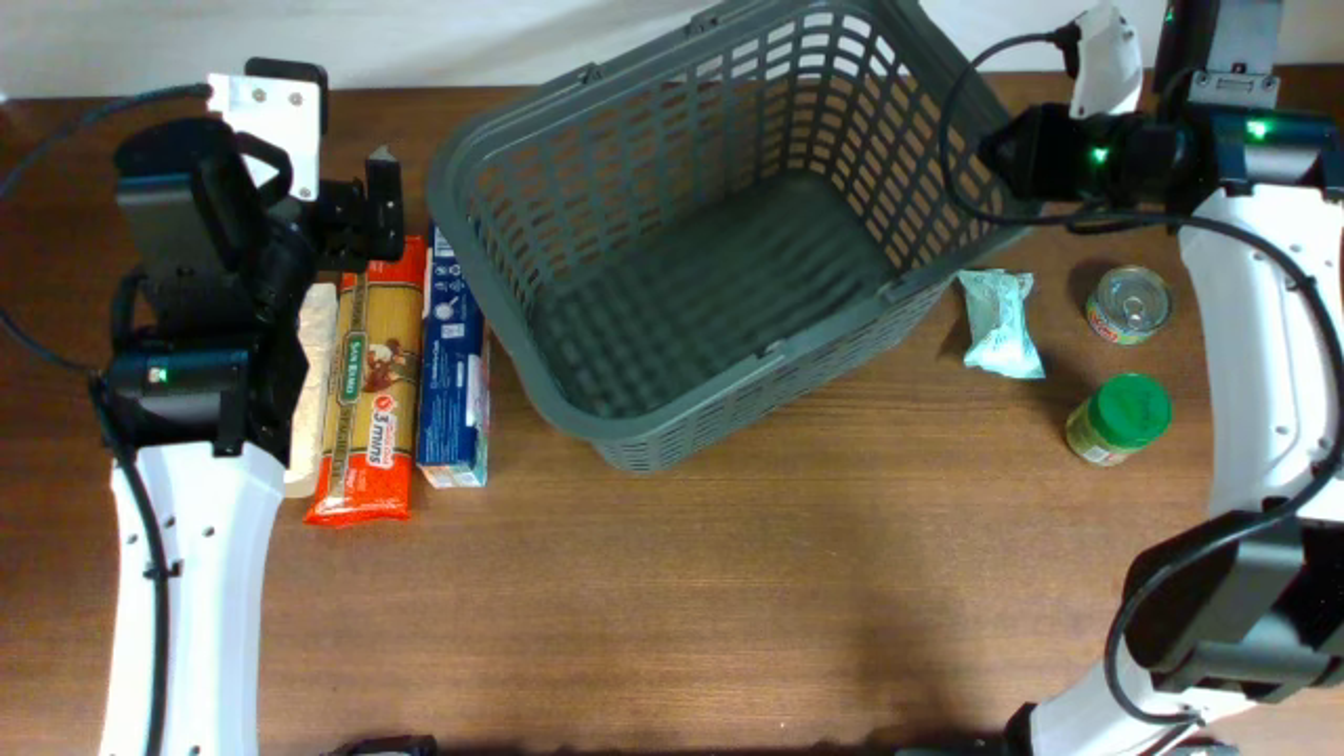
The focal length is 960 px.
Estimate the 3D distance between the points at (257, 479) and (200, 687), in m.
0.096
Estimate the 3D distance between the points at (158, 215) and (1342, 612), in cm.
60.2
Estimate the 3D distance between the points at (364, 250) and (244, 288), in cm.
14.4
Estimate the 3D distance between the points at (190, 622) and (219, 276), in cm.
16.8
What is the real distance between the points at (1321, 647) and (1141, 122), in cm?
34.1
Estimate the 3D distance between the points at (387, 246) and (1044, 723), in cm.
55.8
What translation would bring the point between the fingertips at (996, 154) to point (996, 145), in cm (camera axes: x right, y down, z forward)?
-0.7, -0.2, -2.0
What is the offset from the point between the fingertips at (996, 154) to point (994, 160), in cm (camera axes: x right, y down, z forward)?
-0.8, 0.9, -1.8
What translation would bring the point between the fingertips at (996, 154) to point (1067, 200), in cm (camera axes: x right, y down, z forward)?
2.2, 5.3, -8.6
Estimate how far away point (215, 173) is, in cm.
46.6
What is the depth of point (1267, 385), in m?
0.462
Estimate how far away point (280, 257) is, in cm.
53.8
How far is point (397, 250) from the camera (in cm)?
64.0
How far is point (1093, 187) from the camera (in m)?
0.659
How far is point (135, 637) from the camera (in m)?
0.411
